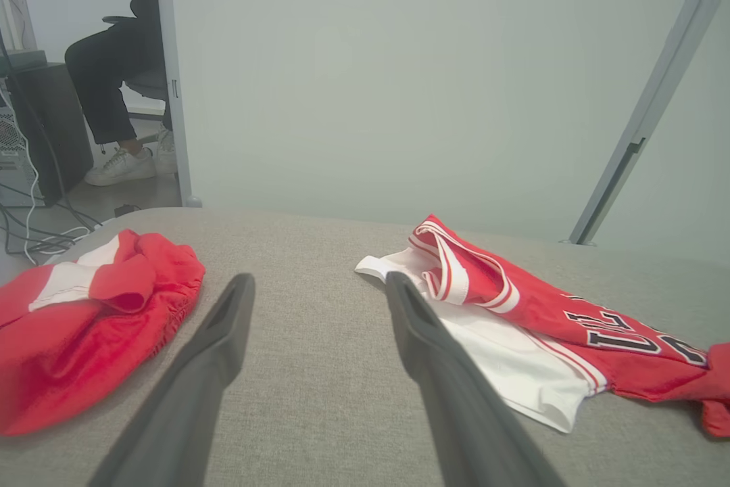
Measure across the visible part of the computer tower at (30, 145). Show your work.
True size ≈ 45.1 cm
Opposite edges: (6, 76), (51, 204)
Size in the image = √((51 − 6)² + (204 − 76)²) = 136 px
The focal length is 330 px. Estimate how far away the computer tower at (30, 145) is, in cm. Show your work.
Distance from the camera = focal length × true size ÷ size in the image = 330 × 45.1 ÷ 136 = 109.4 cm
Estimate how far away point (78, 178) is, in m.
1.447
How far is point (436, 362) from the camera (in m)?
0.073
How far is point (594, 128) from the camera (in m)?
0.705
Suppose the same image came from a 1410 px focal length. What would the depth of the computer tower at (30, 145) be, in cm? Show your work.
Distance from the camera = focal length × true size ÷ size in the image = 1410 × 45.1 ÷ 136 = 467.6 cm
